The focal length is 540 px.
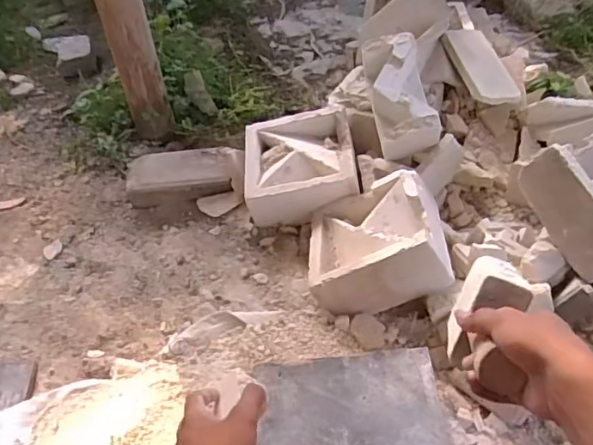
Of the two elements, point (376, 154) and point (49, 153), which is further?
point (49, 153)

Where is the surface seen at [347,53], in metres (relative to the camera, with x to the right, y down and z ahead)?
(0.135, -0.445, 1.427)

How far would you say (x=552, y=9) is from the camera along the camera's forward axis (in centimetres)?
137.0

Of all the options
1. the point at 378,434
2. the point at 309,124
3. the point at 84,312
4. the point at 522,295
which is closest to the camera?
the point at 522,295

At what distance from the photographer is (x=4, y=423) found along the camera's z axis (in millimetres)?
788

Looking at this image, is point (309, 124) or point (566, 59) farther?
point (566, 59)

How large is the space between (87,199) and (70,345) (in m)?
0.37

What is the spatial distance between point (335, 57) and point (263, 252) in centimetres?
69.6

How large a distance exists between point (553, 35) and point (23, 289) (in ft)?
4.25

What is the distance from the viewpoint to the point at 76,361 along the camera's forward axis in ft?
2.86

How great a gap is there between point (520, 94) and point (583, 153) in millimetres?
299

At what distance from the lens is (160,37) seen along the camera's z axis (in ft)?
4.07

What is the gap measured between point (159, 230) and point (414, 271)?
1.709ft

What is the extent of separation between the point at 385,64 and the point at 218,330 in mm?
550

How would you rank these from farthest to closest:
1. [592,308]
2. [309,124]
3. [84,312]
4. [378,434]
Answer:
1. [309,124]
2. [84,312]
3. [592,308]
4. [378,434]

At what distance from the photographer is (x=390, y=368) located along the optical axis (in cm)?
72.2

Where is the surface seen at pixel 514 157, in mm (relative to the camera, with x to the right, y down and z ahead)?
(425, -127, 1056)

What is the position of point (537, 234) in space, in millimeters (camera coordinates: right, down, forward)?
(426, 21, 957)

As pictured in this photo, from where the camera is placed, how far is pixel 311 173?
98.4cm

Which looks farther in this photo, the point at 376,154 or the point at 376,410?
the point at 376,154

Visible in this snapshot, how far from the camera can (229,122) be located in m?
1.17

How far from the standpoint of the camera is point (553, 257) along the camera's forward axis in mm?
836

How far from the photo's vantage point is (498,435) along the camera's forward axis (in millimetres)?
712
